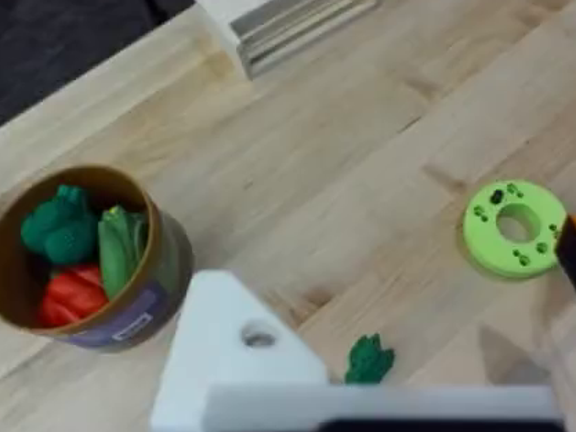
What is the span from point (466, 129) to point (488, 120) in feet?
0.08

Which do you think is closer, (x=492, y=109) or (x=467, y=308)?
(x=467, y=308)

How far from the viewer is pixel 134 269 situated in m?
0.41

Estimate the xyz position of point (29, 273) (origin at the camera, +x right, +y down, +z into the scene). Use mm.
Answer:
(-218, 49, 445)

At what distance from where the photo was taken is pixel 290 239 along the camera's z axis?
47.4 cm

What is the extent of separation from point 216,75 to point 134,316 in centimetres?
30.0

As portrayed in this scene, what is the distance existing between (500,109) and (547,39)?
10.7cm

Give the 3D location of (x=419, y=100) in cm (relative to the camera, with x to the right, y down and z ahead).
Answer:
(13.7, -12.1, 51.6)

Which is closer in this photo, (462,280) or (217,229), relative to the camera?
(462,280)

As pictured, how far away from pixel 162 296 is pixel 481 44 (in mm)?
417

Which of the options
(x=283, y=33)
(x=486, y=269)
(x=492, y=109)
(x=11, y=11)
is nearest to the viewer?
(x=486, y=269)

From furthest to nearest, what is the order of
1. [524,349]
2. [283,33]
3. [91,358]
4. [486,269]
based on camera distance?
[283,33] > [91,358] > [486,269] > [524,349]

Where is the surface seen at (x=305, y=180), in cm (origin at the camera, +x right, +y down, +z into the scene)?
(1.8, -3.6, 50.0)

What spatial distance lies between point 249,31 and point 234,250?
0.24 meters

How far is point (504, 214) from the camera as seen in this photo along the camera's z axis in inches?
17.30

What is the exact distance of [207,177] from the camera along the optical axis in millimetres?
522

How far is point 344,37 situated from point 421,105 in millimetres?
130

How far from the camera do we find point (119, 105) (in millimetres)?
586

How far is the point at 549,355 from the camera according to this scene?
0.39m

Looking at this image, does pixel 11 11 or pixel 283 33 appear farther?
pixel 11 11

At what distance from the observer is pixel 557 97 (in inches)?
19.20

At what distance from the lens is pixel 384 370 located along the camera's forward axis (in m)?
0.40

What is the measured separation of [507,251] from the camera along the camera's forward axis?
41.1cm
